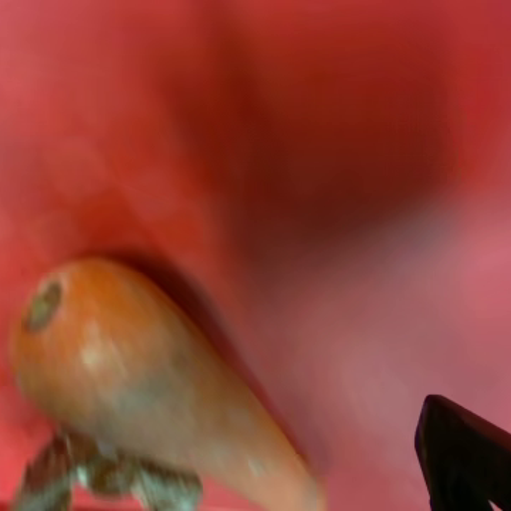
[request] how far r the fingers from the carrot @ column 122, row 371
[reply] The carrot @ column 122, row 371 is 1.9 cm away.
